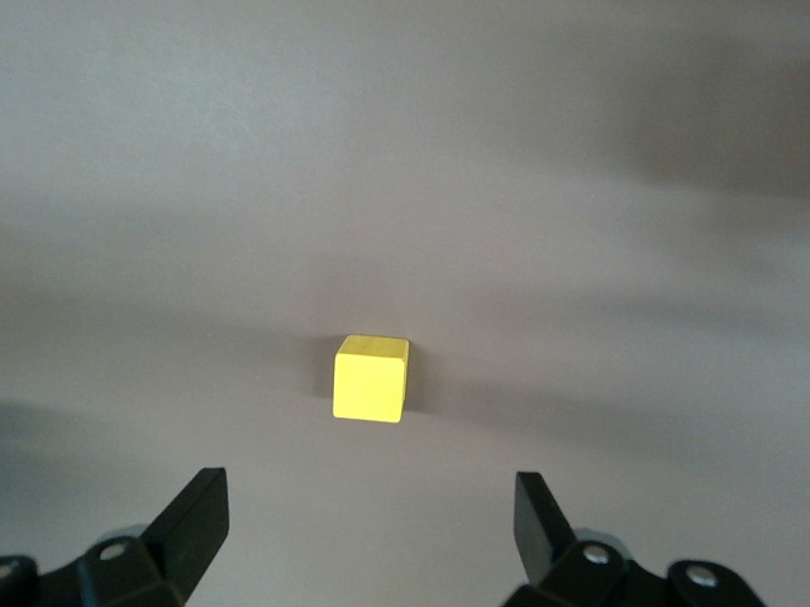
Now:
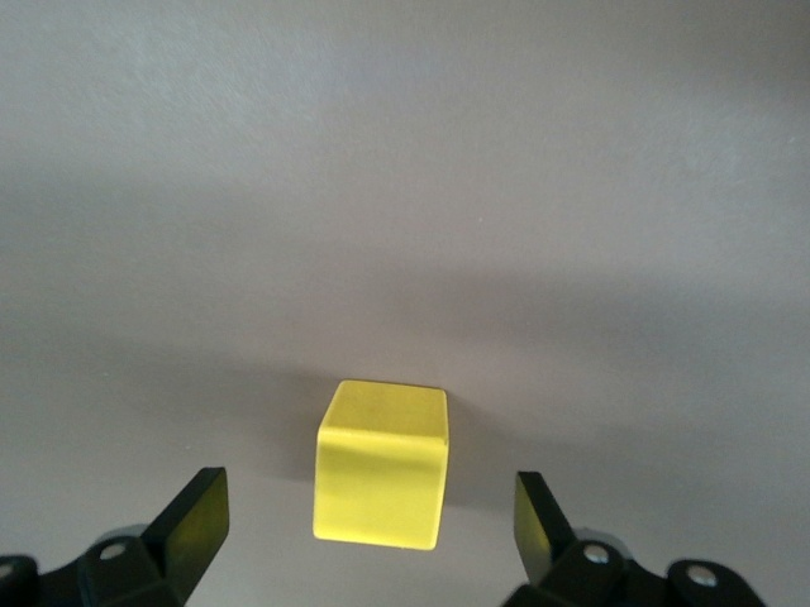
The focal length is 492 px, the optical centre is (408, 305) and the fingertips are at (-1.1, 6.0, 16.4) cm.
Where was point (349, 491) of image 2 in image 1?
[353, 388]
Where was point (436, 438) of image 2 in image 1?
[398, 358]
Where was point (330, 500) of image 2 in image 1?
[343, 393]
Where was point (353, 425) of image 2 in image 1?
[354, 352]
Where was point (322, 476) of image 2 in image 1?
[338, 379]
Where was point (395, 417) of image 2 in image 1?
[377, 350]
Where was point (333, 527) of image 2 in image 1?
[345, 409]
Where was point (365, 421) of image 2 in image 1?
[360, 351]
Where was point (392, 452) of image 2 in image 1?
[375, 365]
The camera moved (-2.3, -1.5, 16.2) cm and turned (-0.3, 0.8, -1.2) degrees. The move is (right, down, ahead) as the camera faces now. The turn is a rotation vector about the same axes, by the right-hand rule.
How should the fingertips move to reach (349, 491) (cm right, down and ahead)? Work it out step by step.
Same point in image 1: (353, 388)
Lens distortion: small
Corrected for the turn = (353, 388) rotated by (0.3, -0.8, 1.2) degrees = (344, 384)
Shift in y = 384 - 491 = -107 px
Pixels from centre = 384 - 305 = 79 px
Depth = (focal length · move down - pixels from centre · move ahead) / shift = (492 · (-1.5) - 79 · 16.2) / (-107) = (-738 - 1279.8) / (-107) = -2017.8 / (-107) = 18.9 cm
Right of the camera = (x - centre x) · depth / focal length = (349 - 408) · 18.9 / 492 = -2.3 cm
Down from the camera = (y - centre y) · depth / focal length = (491 - 305) · 18.9 / 492 = 7.1 cm
From the fingertips = (right, down, depth) - fingertips = (-2.3, 7.1, 18.9) - (-1.1, 6.0, 16.4) = (-1.2, 1.1, 2.5) cm
Between the fingers? no
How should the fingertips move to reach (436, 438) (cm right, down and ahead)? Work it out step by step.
Same point in image 1: (398, 358)
Lens distortion: small
Corrected for the turn = (398, 358) rotated by (0.3, -0.8, 1.2) degrees = (390, 355)
Shift in y = 355 - 438 = -83 px
Pixels from centre = 355 - 305 = 50 px
Depth = (focal length · move down - pixels from centre · move ahead) / shift = (492 · (-1.5) - 50 · 16.2) / (-83) = (-738 - 810) / (-83) = -1548 / (-83) = 18.7 cm
Right of the camera = (x - centre x) · depth / focal length = (436 - 408) · 18.7 / 492 = 1.1 cm
Down from the camera = (y - centre y) · depth / focal length = (438 - 305) · 18.7 / 492 = 5.1 cm
From the fingertips = (right, down, depth) - fingertips = (1.1, 5.1, 18.7) - (-1.1, 6.0, 16.4) = (2.2, -0.9, 2.3) cm
Between the fingers? no
